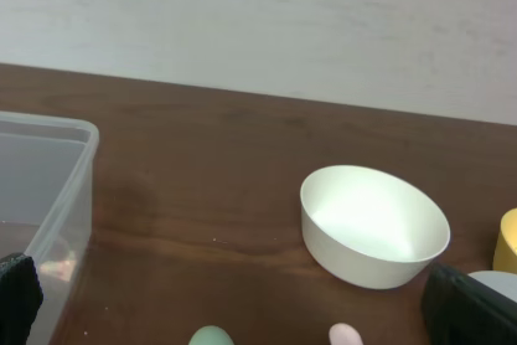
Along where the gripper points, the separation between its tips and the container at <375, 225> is 23.6 centimetres.
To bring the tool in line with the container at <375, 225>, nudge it right.
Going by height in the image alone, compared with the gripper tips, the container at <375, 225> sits higher.
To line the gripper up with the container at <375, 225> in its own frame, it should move 13.7 centimetres right and 15.0 centimetres down.
